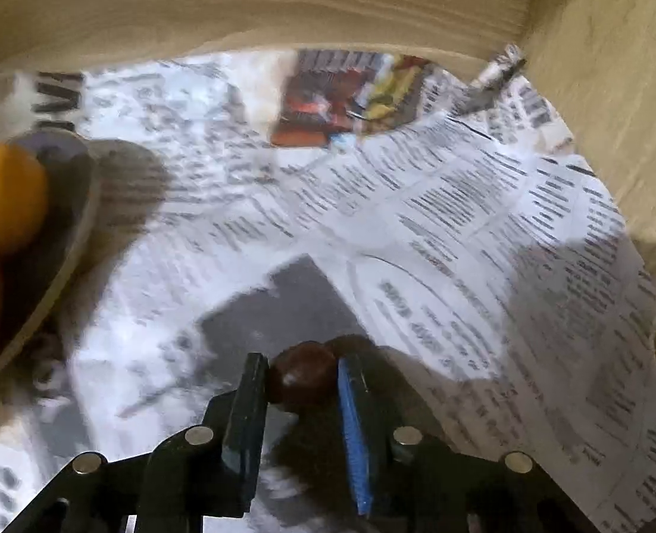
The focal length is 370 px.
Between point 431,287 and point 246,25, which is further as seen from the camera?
point 246,25

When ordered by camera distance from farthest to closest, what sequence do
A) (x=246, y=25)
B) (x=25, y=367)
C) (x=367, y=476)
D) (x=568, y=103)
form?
(x=246, y=25) > (x=568, y=103) > (x=25, y=367) > (x=367, y=476)

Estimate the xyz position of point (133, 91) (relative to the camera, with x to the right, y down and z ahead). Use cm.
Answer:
(-14.2, -13.3, 22.5)

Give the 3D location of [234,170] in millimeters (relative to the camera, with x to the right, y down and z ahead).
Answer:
(-51, -54, 196)

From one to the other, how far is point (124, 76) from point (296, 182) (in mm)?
169

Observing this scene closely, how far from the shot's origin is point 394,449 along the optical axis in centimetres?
7.5

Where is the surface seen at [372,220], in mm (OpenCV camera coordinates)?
(22, -22, 176)

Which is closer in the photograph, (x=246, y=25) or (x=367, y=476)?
(x=367, y=476)

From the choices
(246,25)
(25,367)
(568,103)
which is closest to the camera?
(25,367)

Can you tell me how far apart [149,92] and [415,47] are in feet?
0.631

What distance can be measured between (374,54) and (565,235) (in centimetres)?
16.7

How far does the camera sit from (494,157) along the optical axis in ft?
0.716

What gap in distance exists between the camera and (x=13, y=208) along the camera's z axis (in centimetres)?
11.9

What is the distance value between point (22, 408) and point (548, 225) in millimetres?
269

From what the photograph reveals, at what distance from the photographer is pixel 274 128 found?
219mm

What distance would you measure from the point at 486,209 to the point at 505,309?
64mm

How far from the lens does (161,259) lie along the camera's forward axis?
0.150 m

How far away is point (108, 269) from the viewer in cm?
14.5

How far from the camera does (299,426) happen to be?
117mm

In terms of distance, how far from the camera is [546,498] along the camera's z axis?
5.4cm

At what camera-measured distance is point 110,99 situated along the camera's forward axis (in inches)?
8.89

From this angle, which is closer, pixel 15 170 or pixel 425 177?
pixel 15 170
